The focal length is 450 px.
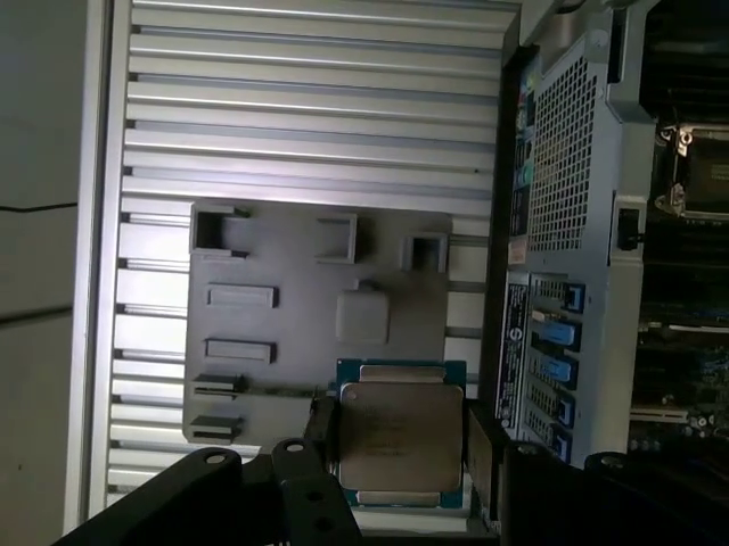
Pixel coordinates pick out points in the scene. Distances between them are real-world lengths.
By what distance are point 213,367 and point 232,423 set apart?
0.05 m

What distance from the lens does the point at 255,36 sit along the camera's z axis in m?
0.38

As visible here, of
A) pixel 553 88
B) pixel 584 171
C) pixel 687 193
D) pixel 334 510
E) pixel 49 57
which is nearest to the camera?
pixel 334 510

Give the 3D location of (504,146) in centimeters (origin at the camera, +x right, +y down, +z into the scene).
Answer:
(11.1, -10.7, 36.1)

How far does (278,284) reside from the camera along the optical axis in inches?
14.95

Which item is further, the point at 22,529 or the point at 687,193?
the point at 22,529

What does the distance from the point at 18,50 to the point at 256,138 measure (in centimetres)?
126.8

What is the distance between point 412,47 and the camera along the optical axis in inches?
14.85

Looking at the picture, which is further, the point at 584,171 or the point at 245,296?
the point at 245,296

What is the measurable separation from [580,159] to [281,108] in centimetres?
24.5

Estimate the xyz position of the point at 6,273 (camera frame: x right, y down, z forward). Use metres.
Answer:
(-0.981, -0.014, 1.216)

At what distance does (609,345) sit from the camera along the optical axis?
8.40 inches

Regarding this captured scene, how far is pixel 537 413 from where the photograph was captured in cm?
33.6

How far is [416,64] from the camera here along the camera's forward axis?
37.8 cm

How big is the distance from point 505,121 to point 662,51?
0.13 metres

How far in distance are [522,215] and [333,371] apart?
0.20 metres

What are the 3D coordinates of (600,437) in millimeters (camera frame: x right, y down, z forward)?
(113, 77, 215)

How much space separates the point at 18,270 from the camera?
47.85 inches

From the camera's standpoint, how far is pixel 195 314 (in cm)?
38.0

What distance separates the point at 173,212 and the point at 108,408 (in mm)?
182

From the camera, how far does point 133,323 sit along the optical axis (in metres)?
0.39

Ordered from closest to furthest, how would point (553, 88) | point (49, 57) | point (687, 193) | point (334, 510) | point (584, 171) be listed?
point (334, 510) < point (584, 171) < point (553, 88) < point (687, 193) < point (49, 57)
